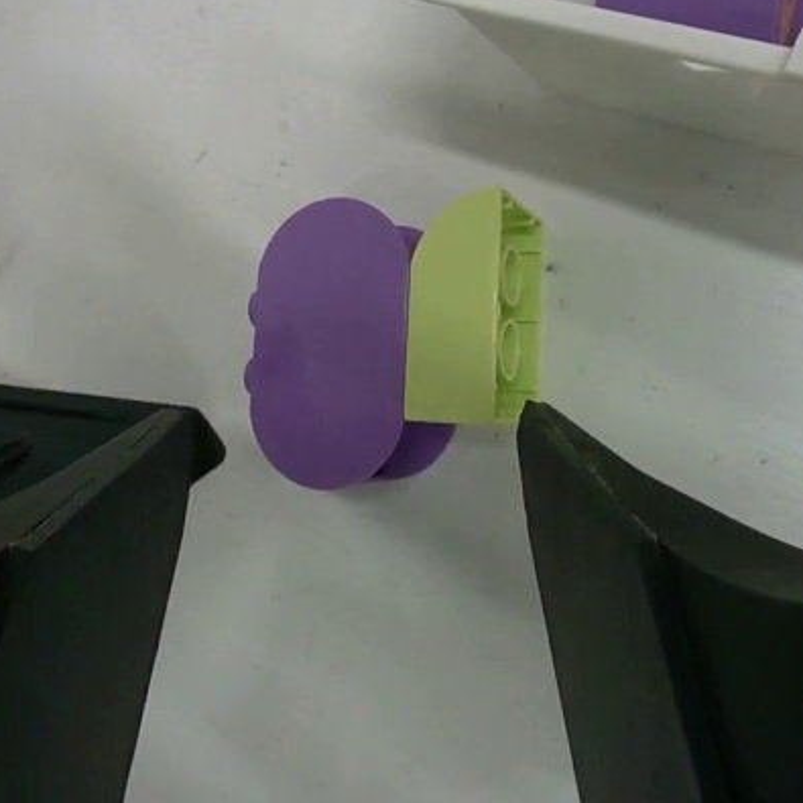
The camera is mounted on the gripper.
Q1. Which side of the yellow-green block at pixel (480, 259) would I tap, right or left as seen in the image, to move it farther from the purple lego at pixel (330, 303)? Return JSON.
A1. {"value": "left"}

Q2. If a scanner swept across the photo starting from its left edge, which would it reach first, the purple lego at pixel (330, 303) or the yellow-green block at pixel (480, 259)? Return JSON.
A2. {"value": "the purple lego"}

